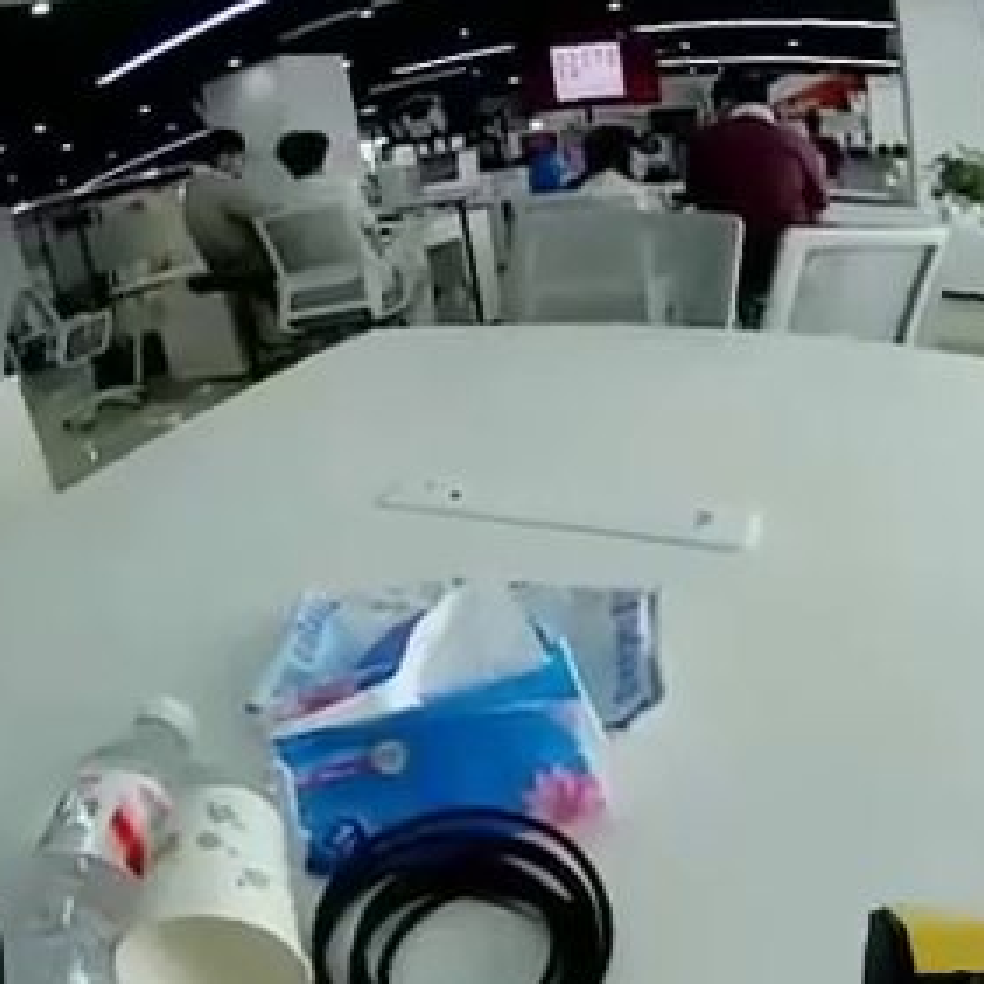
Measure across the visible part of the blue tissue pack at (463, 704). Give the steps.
Real size: about 14.2 cm
Endpoints: (266, 746), (581, 679)
Apparent size = sqrt((581 - 266)^2 + (746 - 679)^2) = 322 px
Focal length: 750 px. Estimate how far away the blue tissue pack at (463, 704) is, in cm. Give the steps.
Depth = focal length * real size / apparent size = 750 * 14.2 / 322 = 33.1 cm
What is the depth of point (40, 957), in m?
0.28
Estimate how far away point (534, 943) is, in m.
0.26
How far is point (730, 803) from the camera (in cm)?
30.2
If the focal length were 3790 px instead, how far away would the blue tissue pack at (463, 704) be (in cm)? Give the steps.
Depth = focal length * real size / apparent size = 3790 * 14.2 / 322 = 167.1 cm
